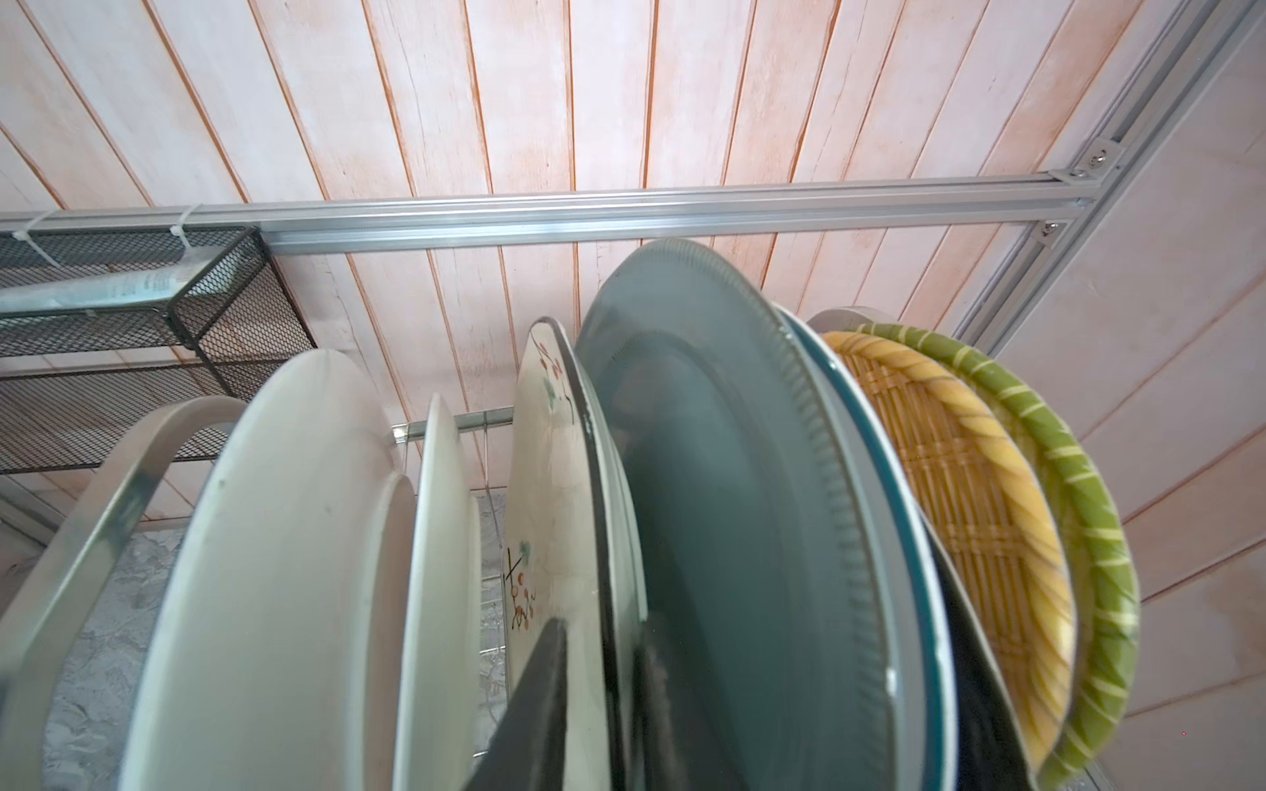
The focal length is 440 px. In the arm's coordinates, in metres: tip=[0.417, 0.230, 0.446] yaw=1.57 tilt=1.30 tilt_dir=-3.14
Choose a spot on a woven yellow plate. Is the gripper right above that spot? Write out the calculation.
Woven yellow plate: pixel (961, 479)
Spot straight below the gripper: (610, 642)
Error right in the image ~ 0.116 m
Error up in the image ~ 0.053 m
Image right, in the arm's axes = (cos(yaw), sin(yaw)) = (cos(1.57), sin(1.57)) = (0.001, 1.000)
Image up, in the arm's axes = (-sin(yaw), cos(yaw)) = (-1.000, 0.001)
Move = error right * image right + error up * image up = 0.116 * (0.001, 1.000) + 0.053 * (-1.000, 0.001) = (-0.053, 0.116) m
Target = tip + move = (0.417, 0.230) + (-0.053, 0.116) = (0.364, 0.346) m
Distance to move = sqrt((-0.053)**2 + 0.116**2) = 0.128 m
Lined up (within 0.02 m)? 0.128 >= 0.02, so no
